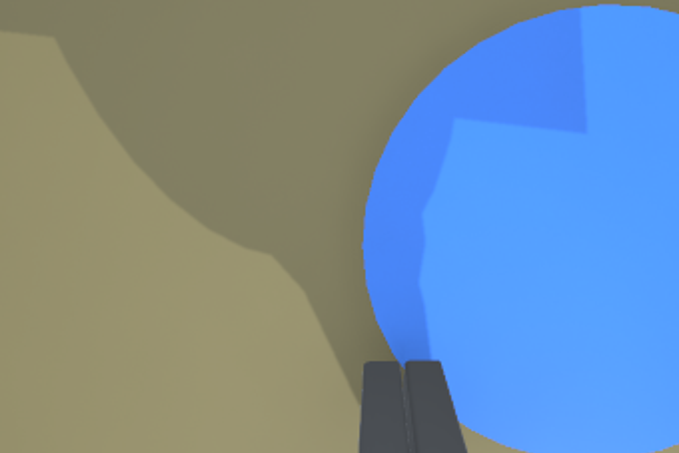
fingertip advance needed to reach the coaster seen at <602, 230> - 0.6 inches.
pixel <10, 2> distance from fingertips - 4.7 inches.
L/R of the coaster w.r.t. gripper - Right.
